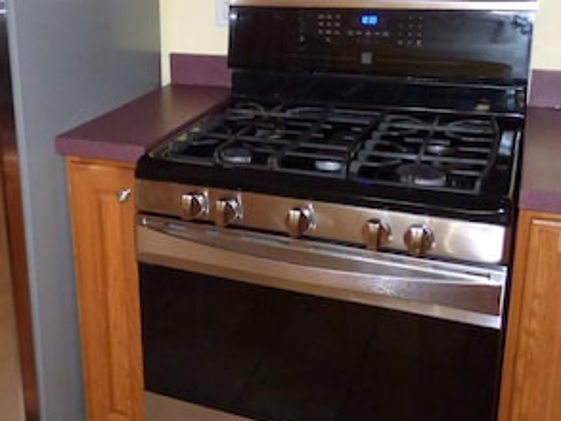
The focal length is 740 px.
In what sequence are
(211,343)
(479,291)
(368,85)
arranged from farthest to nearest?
(368,85) → (211,343) → (479,291)

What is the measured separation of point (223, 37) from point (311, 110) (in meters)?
0.41

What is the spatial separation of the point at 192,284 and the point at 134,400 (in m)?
0.50

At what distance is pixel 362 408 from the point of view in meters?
1.64

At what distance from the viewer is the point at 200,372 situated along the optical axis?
1.76 metres

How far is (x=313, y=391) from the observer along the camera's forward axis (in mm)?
1669

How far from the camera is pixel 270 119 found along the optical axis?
75.5 inches

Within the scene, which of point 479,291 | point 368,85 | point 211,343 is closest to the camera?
point 479,291

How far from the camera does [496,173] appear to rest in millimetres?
1549

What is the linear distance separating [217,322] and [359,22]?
910 millimetres

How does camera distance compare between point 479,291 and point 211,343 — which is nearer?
point 479,291

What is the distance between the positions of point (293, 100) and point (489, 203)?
819 mm

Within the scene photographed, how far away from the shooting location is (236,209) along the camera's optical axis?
5.07 ft

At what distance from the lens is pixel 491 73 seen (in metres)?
1.94

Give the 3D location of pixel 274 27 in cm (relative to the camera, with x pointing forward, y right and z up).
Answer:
(210, -2, 52)

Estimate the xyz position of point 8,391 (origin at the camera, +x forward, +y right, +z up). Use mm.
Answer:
(1797, -666, -441)

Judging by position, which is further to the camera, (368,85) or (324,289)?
(368,85)

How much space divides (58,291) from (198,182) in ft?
1.80

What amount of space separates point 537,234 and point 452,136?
15.3 inches

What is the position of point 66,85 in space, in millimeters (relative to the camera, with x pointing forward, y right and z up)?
(1742, -522, 305)

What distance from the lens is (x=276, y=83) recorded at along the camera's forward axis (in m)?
2.13

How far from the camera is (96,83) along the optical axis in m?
1.88
